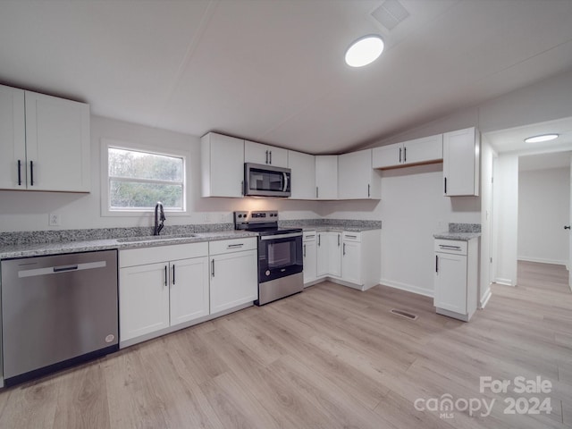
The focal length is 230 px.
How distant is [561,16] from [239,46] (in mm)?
2523

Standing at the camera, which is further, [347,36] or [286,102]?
[286,102]

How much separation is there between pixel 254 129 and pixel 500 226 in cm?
431

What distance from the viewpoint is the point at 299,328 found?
2.48 metres

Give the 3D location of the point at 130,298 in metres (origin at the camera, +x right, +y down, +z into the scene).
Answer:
(-1.42, 0.77, 2.11)

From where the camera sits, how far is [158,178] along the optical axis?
288cm

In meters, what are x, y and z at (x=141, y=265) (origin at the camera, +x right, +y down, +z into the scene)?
(-1.35, 0.48, 2.15)

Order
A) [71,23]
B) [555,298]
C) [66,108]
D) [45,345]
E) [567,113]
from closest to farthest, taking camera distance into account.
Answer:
1. [71,23]
2. [45,345]
3. [66,108]
4. [567,113]
5. [555,298]

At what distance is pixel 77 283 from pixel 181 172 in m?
1.66

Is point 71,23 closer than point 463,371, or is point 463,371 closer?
point 71,23

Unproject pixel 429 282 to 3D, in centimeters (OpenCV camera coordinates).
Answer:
(213, 101, 342)

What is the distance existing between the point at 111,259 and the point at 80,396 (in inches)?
37.7

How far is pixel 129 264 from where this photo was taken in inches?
82.4

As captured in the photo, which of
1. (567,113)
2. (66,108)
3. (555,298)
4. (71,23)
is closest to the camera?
(71,23)

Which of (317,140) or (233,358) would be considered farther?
(317,140)

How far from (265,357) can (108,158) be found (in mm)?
2599

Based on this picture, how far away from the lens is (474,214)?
3008mm

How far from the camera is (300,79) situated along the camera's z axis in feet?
7.47

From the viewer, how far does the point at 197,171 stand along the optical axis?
3145 mm

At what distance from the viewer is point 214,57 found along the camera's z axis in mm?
1885

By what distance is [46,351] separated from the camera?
68.9 inches

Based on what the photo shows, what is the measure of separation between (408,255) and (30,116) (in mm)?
4646

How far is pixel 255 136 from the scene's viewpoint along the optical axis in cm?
333
